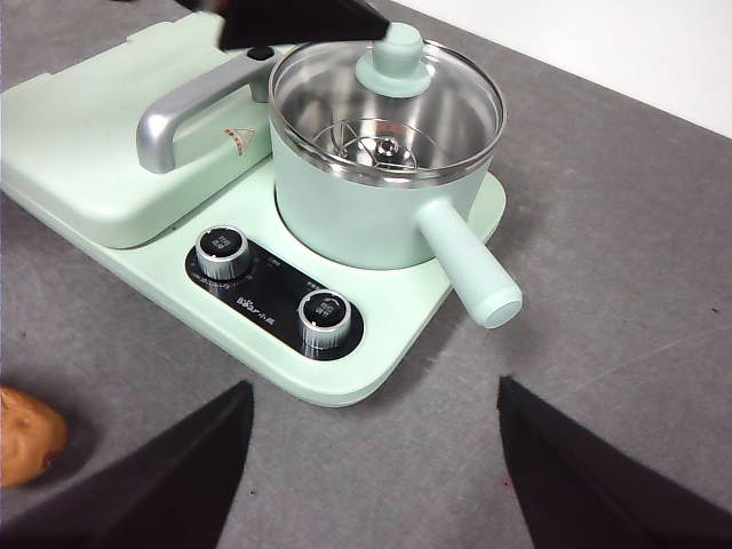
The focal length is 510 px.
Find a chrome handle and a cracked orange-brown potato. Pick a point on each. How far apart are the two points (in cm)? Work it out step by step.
Chrome handle: pixel (161, 119), depth ≈ 34.2 cm
Cracked orange-brown potato: pixel (34, 429), depth ≈ 29.1 cm
Difference in the image plane ≈ 19.6 cm
Depth difference = 34.2 - 29.1 = 5.1 cm
Total distance = √(difference in the image plane² + depth difference²) = √(19.6² + 5.1²) = 20.3 cm
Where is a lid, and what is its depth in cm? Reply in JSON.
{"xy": [415, 90], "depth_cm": 32.9}
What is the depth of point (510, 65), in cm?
67.5
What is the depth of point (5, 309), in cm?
37.7
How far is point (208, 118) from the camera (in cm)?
38.5
